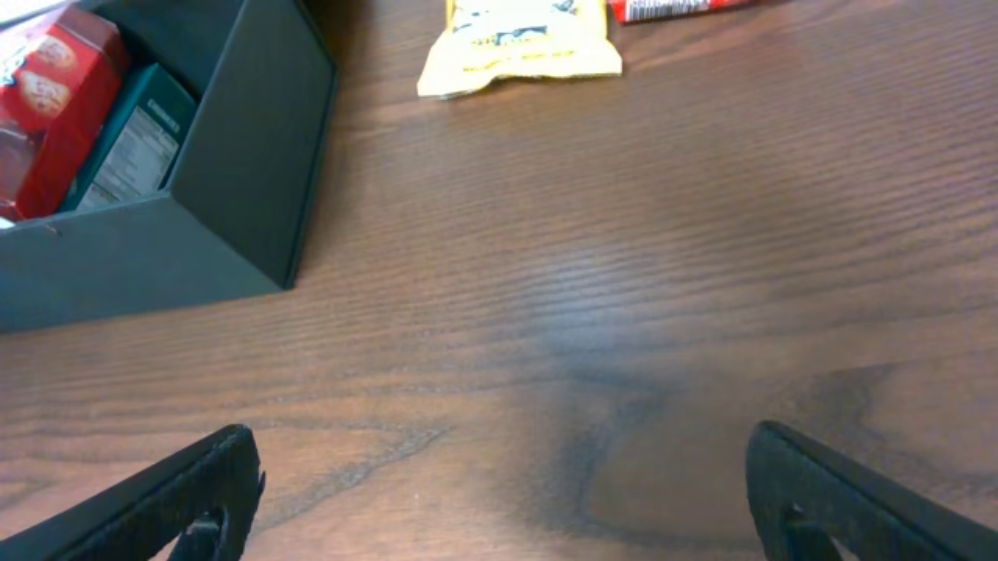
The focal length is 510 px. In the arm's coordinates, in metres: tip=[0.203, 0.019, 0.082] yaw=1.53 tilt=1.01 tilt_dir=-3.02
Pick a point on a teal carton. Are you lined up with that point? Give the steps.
Teal carton: at (134, 141)
Spot straight below the gripper: (564, 523)
Offset right in the image ~ -0.241 m
Offset up in the image ~ 0.209 m
Image right, in the arm's axes = (cos(yaw), sin(yaw)) = (cos(1.53), sin(1.53)) = (0.041, 0.999)
Image up, in the arm's axes = (-sin(yaw), cos(yaw)) = (-0.999, 0.041)
Move = offset right * image right + offset up * image up = -0.241 * (0.041, 0.999) + 0.209 * (-0.999, 0.041) = (-0.219, -0.232) m
Goal = tip + move = (0.203, 0.019) + (-0.219, -0.232) = (-0.016, -0.213) m
Length of the move = sqrt((-0.219)**2 + (-0.232)**2) = 0.319 m
Lined up (within 0.02 m)? 0.319 >= 0.02, so no
